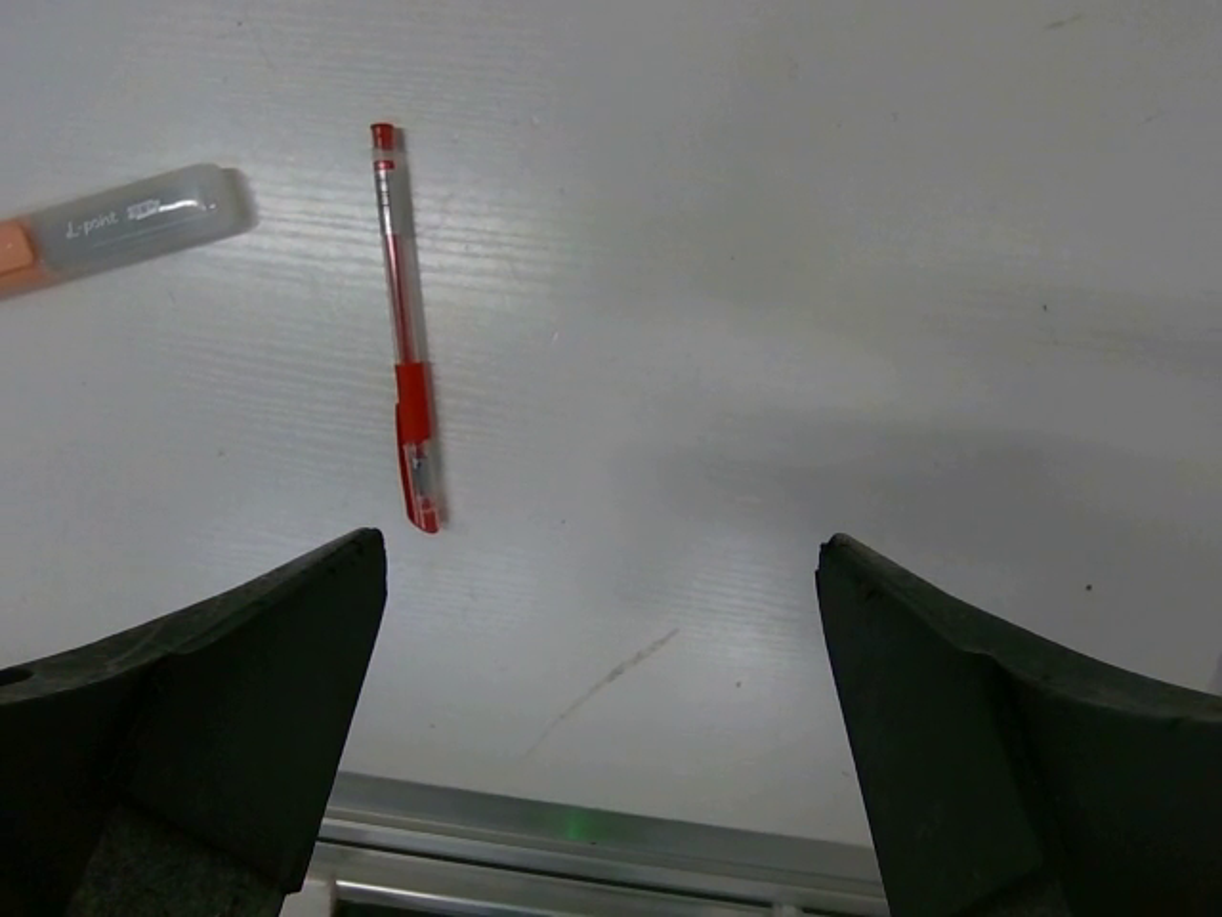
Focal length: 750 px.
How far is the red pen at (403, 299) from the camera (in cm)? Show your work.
Actual span ≈ 14.8 cm
Edges: (388, 124), (423, 529)
Span in the image = √((423 − 388)² + (529 − 124)²) = 407 px
Depth = focal length × actual span / span in the image = 750 × 14.8 / 407 = 27.3 cm
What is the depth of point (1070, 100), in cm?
24.8
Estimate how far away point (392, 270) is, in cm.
27.2
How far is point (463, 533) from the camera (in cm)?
29.6
